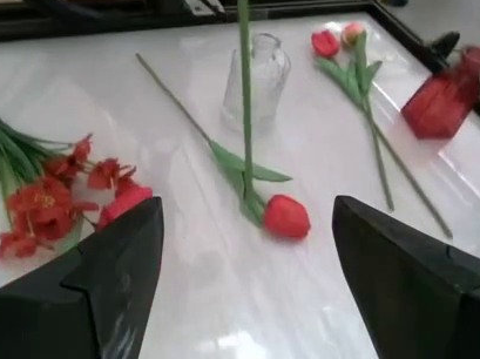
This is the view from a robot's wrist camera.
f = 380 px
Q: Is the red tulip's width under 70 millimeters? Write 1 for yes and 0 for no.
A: 1
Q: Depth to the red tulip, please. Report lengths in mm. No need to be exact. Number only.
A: 342
